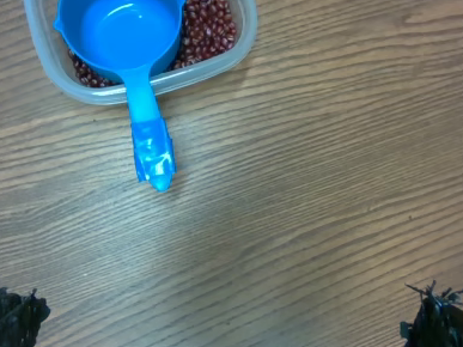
- The small blue scoop located at [119, 17] left of the gripper?
- yes
- Using the camera on the wrist, should the hand be nudged up or down to point right at the small blue scoop located at [119, 17]?
- up
- how far forward must the claw go to be level with the small blue scoop located at [119, 17]
In centimeters, please.
- 27.4 cm
